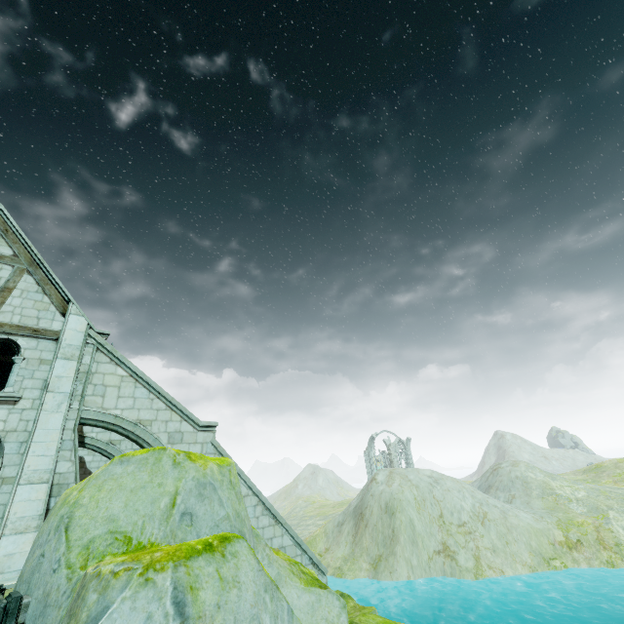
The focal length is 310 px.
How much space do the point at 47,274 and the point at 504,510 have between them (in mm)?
40730

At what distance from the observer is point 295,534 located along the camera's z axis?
40.7 feet

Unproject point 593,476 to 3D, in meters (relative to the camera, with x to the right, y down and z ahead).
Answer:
(37.81, 22.08, 41.94)

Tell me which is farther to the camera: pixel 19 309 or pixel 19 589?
pixel 19 309

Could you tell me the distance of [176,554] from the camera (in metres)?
3.89

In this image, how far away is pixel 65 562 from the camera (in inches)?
172

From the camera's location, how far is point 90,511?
195 inches

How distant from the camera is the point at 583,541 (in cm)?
2775

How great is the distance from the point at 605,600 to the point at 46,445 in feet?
124

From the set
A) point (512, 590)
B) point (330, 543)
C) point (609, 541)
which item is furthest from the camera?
point (330, 543)

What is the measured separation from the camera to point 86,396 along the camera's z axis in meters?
10.0

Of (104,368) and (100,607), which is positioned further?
(104,368)

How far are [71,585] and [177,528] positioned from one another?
1.35m

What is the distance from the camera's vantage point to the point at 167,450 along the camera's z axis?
5855mm

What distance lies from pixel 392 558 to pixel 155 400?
29839 millimetres

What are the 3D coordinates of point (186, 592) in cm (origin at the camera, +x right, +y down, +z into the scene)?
(-144, 321, 358)

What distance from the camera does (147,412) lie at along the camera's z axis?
10945mm

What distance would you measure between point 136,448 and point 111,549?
11540 mm

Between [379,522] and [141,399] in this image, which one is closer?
[141,399]

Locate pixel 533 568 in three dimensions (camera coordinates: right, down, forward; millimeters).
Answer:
(18807, 21782, 26453)

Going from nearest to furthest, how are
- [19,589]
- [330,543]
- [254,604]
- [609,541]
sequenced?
1. [254,604]
2. [19,589]
3. [609,541]
4. [330,543]

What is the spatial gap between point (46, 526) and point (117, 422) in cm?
542

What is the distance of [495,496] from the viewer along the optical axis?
36875 mm
